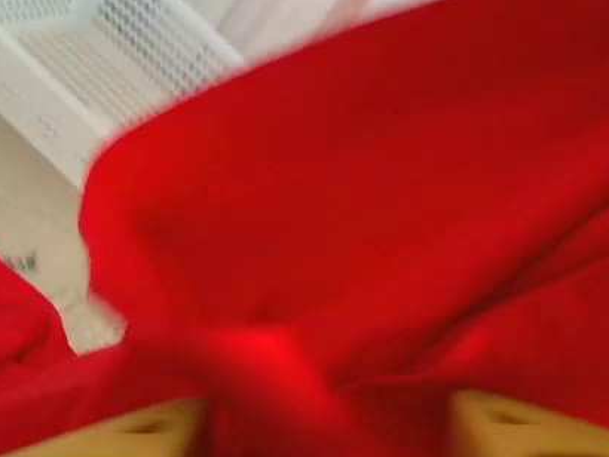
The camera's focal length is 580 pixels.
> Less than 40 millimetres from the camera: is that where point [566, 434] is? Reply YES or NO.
NO
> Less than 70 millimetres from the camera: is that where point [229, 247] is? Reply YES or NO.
NO
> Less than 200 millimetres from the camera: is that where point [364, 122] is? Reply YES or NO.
YES
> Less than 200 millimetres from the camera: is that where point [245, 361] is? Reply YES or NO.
YES
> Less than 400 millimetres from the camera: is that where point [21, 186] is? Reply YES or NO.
NO
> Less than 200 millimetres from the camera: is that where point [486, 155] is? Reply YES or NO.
YES
